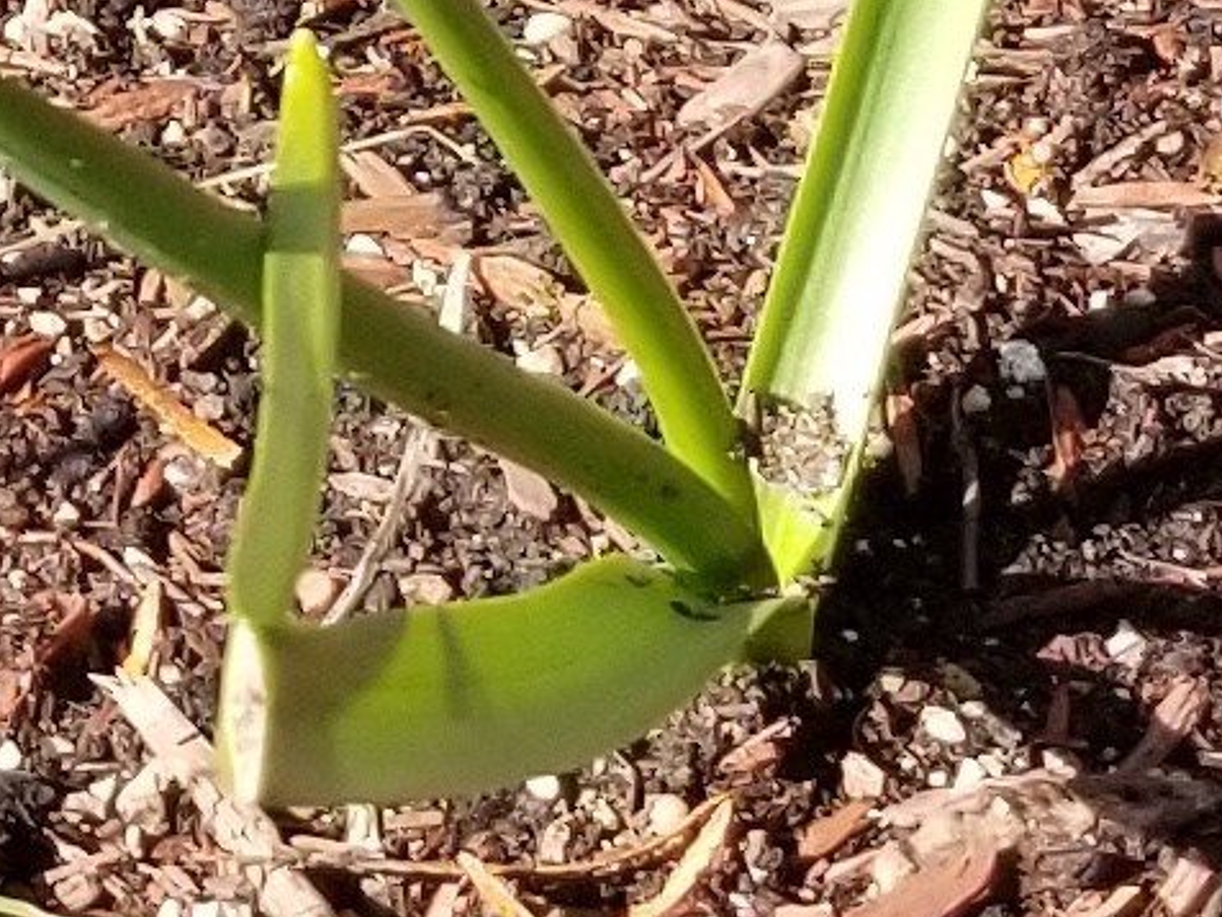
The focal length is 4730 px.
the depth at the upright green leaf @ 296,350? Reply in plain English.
From the lens, the upright green leaf @ 296,350 is about 31.4 centimeters away.

